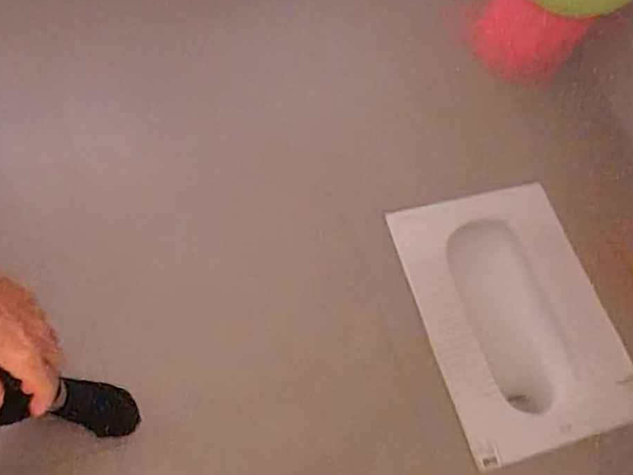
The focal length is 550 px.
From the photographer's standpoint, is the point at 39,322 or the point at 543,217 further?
the point at 543,217

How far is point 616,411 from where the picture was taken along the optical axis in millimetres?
1299

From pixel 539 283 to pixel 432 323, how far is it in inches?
12.62

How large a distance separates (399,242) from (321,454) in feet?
1.763

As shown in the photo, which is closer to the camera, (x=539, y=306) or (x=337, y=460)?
(x=337, y=460)

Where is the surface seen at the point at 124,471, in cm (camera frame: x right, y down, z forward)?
(-38.6, 46.7, 108.9)

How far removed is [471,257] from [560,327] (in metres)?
0.275

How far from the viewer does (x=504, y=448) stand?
1251 millimetres

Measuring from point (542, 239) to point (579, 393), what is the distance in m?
0.390

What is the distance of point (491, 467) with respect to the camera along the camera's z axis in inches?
46.48

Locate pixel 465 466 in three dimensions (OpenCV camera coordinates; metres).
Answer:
(0.305, 0.471, 1.172)

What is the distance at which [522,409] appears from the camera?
1314 millimetres

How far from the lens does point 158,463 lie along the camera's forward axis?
3.669 feet

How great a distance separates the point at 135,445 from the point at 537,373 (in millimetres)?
935

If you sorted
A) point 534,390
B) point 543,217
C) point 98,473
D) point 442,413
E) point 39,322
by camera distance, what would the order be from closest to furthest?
1. point 39,322
2. point 98,473
3. point 442,413
4. point 534,390
5. point 543,217

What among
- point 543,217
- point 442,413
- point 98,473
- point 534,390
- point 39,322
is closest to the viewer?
point 39,322

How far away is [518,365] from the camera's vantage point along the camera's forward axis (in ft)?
4.501

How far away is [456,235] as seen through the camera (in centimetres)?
144.3

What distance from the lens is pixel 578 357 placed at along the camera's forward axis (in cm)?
138.3

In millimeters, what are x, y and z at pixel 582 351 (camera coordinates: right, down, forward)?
(640, 274, 1384)

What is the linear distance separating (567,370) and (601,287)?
0.801ft

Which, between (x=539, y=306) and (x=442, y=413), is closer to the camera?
(x=442, y=413)

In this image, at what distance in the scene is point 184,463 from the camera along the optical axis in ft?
3.704
